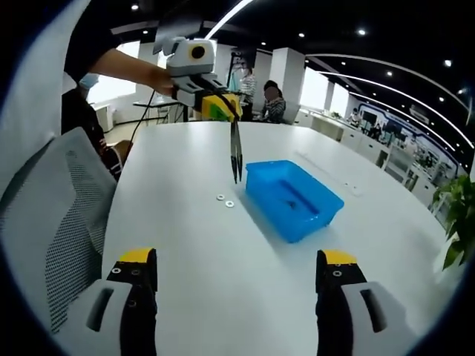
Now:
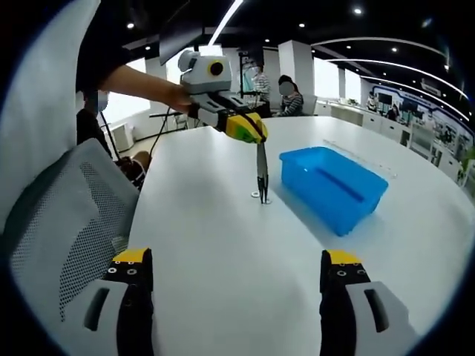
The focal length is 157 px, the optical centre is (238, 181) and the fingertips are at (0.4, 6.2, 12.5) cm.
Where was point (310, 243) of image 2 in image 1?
[265, 249]
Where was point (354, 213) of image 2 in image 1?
[306, 224]
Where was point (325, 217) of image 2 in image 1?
[279, 226]
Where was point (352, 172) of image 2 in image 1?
[312, 187]
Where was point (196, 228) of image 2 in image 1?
[166, 224]
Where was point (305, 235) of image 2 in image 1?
[261, 241]
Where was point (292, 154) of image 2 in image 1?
[257, 166]
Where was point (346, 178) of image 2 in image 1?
[306, 192]
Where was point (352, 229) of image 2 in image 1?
[302, 238]
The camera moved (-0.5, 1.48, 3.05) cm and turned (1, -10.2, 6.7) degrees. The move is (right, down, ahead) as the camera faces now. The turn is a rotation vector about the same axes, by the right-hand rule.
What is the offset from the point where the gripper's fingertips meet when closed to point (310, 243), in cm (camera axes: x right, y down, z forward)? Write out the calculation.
Match in image 1: (265, 249)
Lens distortion: too large to triangulate
Estimated depth ≈ 16.5 cm
Right of the camera ≈ 8.8 cm
Down from the camera ≈ 7.6 cm
Offset = (right, down, depth) − fingertips = (8.8, 7.6, 16.5) − (0.4, 6.2, 12.5) = (8.4, 1.4, 4.0) cm
Is that point where the fingertips would close? no
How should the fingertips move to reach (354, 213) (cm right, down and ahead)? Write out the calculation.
Match in image 1: (306, 224)
Lens distortion: too large to triangulate
Estimated depth ≈ 13.7 cm
Right of the camera ≈ 12.9 cm
Down from the camera ≈ 3.6 cm
Offset = (right, down, depth) − fingertips = (12.9, 3.6, 13.7) − (0.4, 6.2, 12.5) = (12.5, -2.6, 1.2) cm
Is that point where the fingertips would close? no
